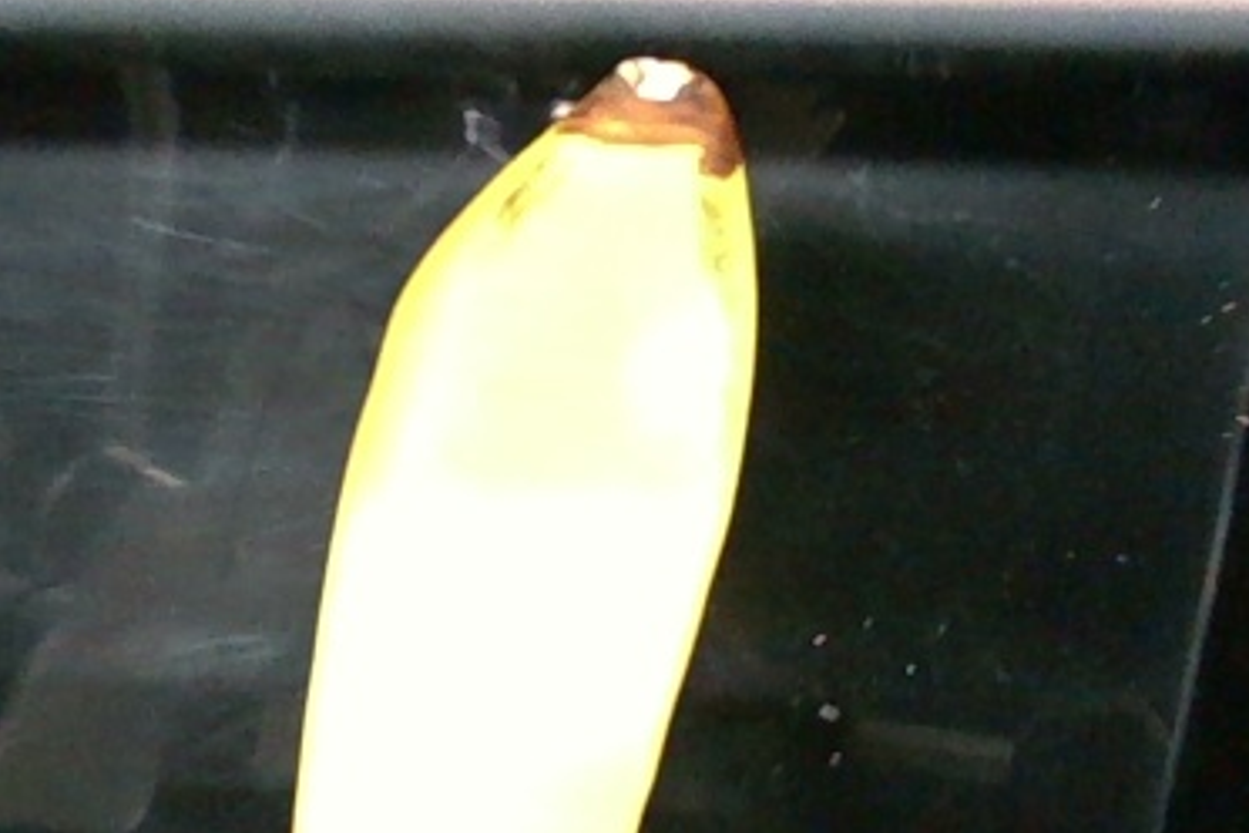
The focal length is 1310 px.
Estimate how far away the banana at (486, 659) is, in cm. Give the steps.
True size ≈ 3.2 cm
Endpoints: (316, 624), (677, 699)
Size in pixels = sqrt((677 - 316)^2 + (699 - 624)^2) = 369 px
Depth = focal length * true size / size in pixels = 1310 * 3.2 / 369 = 11.4 cm
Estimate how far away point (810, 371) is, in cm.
22.4
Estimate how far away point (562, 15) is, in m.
0.129
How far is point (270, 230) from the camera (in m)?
0.222
